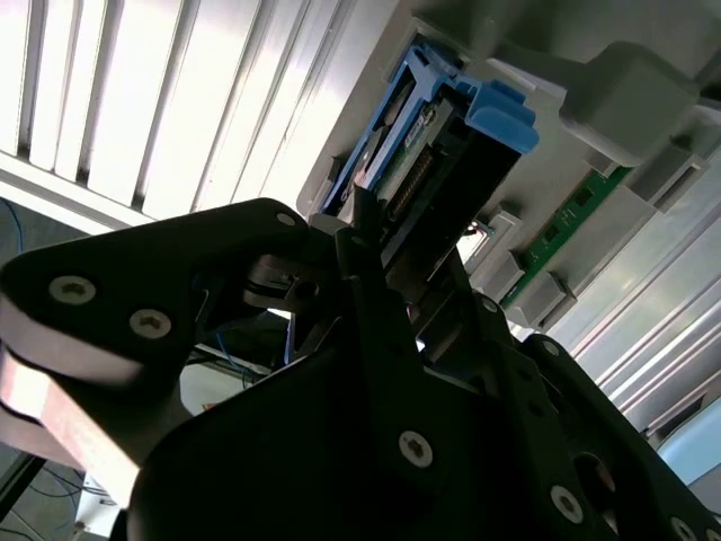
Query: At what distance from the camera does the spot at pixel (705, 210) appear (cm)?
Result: 29.6 centimetres
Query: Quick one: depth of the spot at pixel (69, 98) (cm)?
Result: 27.7 centimetres
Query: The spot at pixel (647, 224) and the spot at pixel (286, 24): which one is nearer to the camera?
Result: the spot at pixel (286, 24)
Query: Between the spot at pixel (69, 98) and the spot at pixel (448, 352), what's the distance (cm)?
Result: 28.9 centimetres
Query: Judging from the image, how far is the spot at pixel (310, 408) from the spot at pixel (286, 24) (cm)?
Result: 24.1 centimetres
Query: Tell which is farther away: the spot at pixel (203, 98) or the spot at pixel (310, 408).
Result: the spot at pixel (203, 98)
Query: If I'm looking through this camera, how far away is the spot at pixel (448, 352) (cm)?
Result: 12.1 centimetres
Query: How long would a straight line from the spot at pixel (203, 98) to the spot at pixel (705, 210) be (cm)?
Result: 33.6 centimetres
